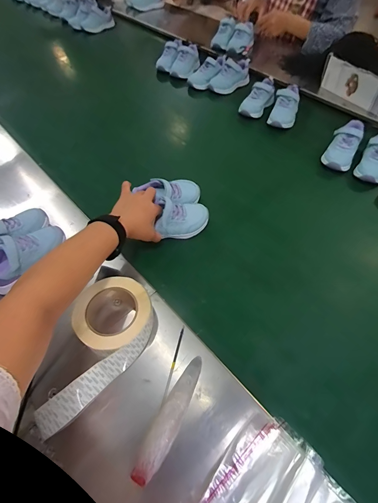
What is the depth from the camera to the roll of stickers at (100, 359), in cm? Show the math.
Edges: (108, 277), (48, 438)
Physical size across the view ≈ 25.8 cm
Size in the image = √((108 - 48)² + (438 - 277)²) = 172 px
Focal length ≈ 290 px
Depth = focal length · physical size / size in the image = 290 · 25.8 / 172 = 43.5 cm
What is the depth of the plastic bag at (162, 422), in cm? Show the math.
Edges: (200, 357), (137, 484)
Physical size across the view ≈ 19.4 cm
Size in the image = √((200 - 137)² + (484 - 357)²) = 142 px
Depth = focal length · physical size / size in the image = 290 · 19.4 / 142 = 39.6 cm
